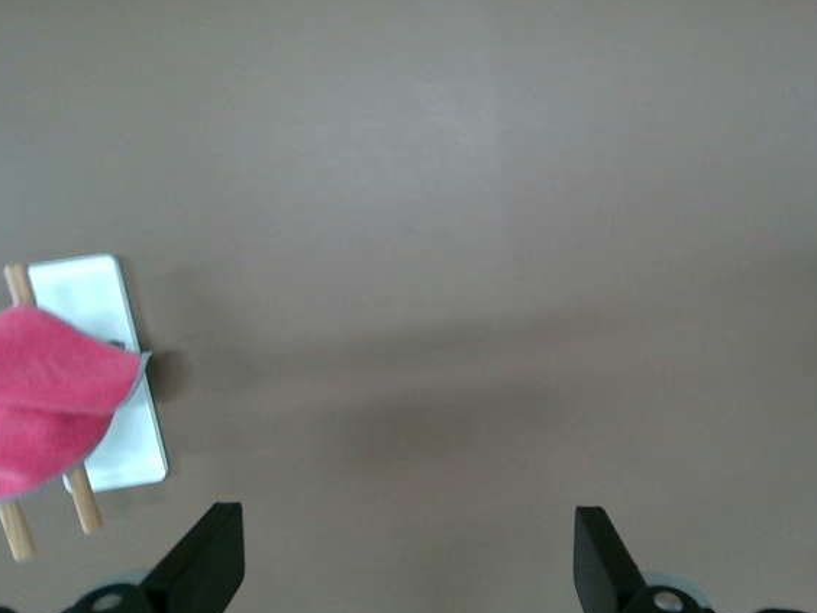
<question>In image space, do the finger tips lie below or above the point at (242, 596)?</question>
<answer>Above</answer>
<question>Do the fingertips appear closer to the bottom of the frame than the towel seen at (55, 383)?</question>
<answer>Yes</answer>
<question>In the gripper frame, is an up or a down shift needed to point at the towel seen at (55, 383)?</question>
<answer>Down</answer>
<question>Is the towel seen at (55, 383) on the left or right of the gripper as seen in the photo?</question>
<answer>Left</answer>
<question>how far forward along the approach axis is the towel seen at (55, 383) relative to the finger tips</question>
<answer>29.2 centimetres</answer>
